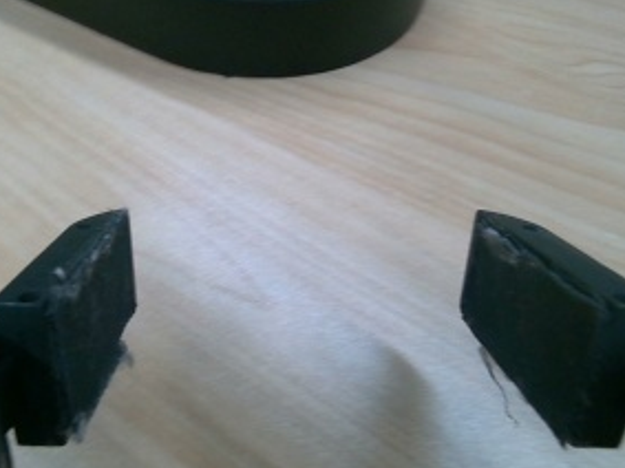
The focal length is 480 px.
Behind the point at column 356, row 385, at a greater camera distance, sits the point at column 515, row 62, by 0.078 meters.
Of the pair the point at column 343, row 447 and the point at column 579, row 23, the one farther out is the point at column 579, row 23.
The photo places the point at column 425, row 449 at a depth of 0.109 meters.
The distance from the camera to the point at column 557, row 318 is 0.076 meters.
